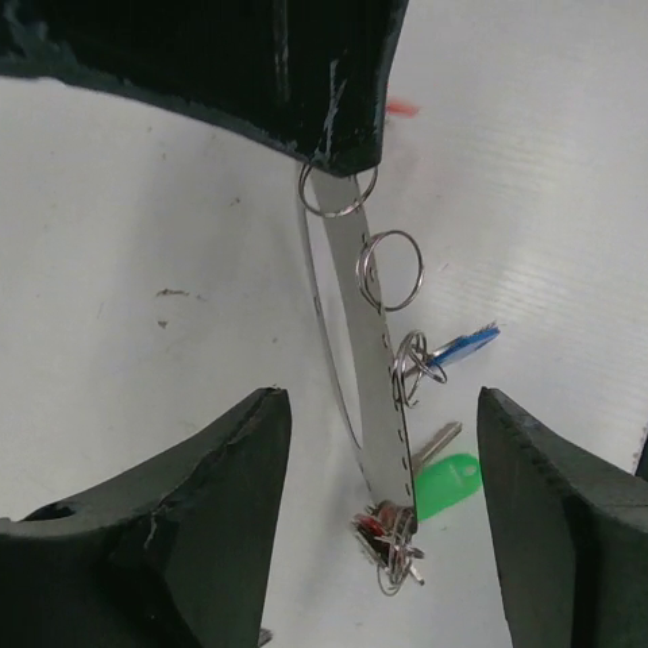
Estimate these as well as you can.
Along where the gripper points, the separation between its tips and the green-tagged key is 1.4 inches.
With respect to the fingers, the green-tagged key is located on the right.
